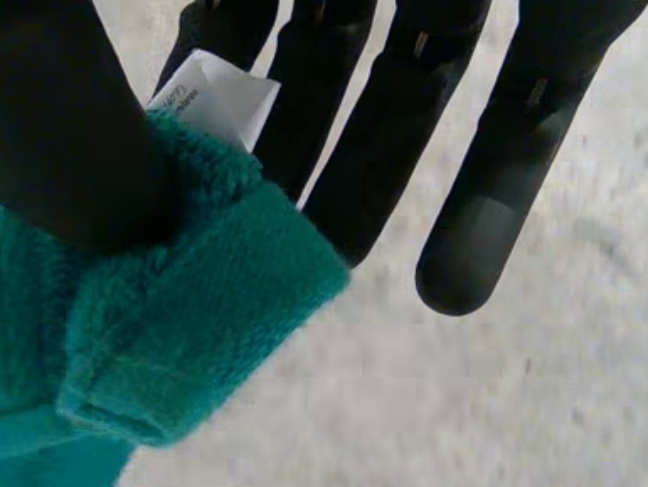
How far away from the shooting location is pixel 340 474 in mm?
568

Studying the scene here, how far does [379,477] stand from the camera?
0.57 m

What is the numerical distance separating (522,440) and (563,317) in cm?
11.1

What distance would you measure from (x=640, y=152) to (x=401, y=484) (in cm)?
35.6

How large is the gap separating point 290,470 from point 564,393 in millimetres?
243

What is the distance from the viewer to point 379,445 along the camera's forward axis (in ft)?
1.88

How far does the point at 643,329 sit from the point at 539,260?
10.2 cm

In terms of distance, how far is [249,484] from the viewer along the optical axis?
22.35 inches

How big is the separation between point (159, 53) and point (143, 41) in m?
0.02

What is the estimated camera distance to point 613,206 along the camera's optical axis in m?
0.61

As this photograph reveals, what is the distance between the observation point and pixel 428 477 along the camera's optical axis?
1.860 feet

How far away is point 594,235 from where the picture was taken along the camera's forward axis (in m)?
0.60

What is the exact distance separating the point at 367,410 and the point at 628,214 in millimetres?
282

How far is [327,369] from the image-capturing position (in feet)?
1.92

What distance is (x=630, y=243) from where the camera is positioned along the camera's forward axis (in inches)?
23.71

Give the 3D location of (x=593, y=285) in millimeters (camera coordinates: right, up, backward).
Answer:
(230, -37, -596)

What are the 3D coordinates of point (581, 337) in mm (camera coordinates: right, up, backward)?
(218, -81, -588)

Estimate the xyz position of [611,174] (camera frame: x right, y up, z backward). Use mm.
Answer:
(249, 59, -614)
